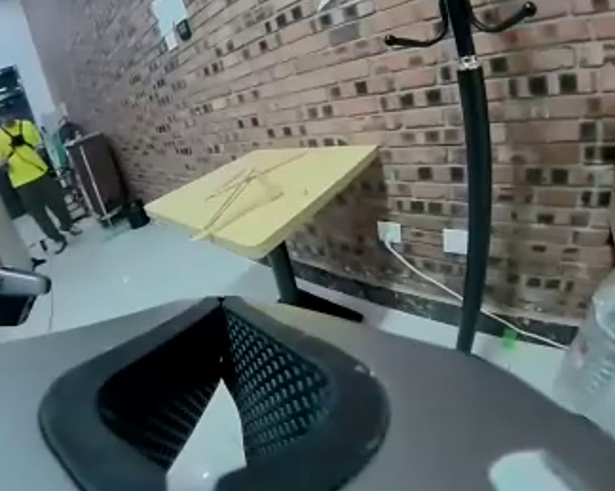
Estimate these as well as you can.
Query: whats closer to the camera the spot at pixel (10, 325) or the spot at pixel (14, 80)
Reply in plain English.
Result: When the spot at pixel (10, 325) and the spot at pixel (14, 80) are compared by distance to the camera, the closer is the spot at pixel (10, 325).
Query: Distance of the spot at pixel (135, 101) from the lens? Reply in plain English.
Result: The spot at pixel (135, 101) appears at a camera distance of 1.71m.
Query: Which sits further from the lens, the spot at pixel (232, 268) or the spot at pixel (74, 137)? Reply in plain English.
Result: Of the pair the spot at pixel (74, 137) and the spot at pixel (232, 268), the one farther out is the spot at pixel (74, 137).
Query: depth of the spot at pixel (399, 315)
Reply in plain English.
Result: The camera sees the spot at pixel (399, 315) at a depth of 1.30m.
